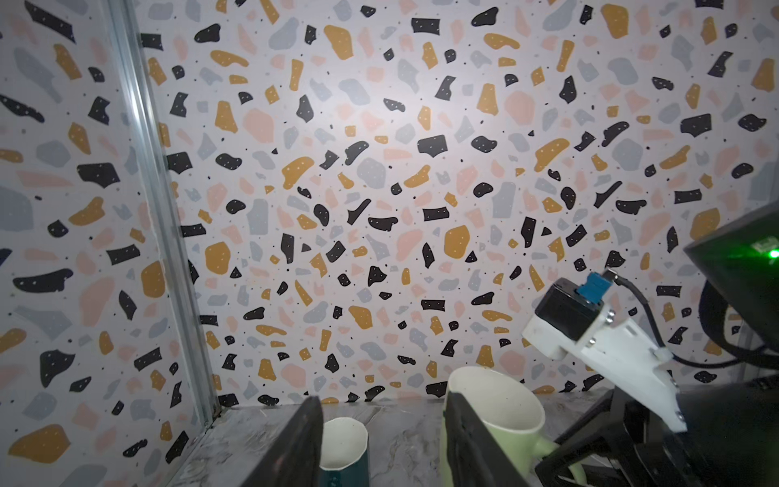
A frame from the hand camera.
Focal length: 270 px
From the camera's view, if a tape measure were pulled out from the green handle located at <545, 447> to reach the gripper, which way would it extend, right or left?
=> Left.
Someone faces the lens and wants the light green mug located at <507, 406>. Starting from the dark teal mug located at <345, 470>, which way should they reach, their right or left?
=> Left.
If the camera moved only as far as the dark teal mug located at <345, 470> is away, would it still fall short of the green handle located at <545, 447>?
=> No.
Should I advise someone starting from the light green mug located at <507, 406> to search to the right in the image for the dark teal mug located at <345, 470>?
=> No.
